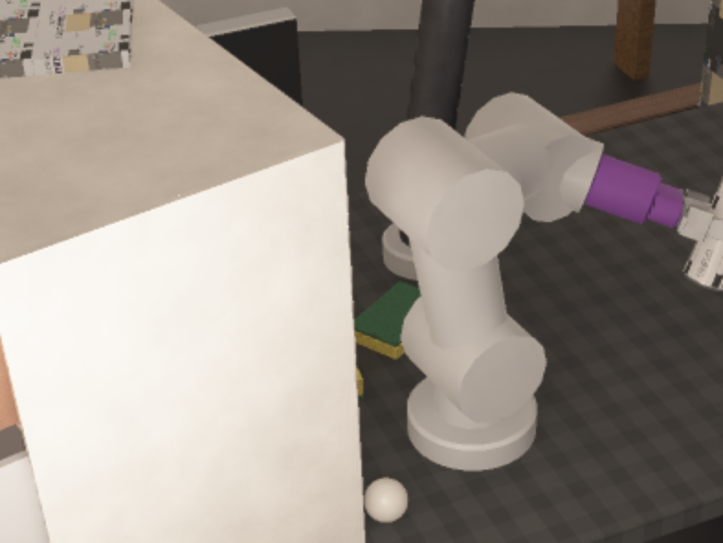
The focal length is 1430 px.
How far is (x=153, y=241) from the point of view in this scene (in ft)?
3.44

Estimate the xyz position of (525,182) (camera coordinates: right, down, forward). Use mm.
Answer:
(163, -88, 1416)

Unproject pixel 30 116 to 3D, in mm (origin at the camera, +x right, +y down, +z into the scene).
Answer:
(-268, -125, 1157)

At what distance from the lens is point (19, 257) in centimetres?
99.0

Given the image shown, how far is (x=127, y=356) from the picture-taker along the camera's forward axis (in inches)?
42.76

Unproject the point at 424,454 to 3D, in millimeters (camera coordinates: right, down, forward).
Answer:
(65, 187, 1460)

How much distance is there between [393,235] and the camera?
1741 millimetres

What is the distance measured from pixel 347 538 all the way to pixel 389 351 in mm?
306

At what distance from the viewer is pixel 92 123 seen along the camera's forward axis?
1.14 metres

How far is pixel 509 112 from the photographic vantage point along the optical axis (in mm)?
1539

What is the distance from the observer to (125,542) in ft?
3.87

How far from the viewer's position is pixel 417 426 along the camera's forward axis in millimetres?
1456

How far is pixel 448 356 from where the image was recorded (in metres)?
1.39
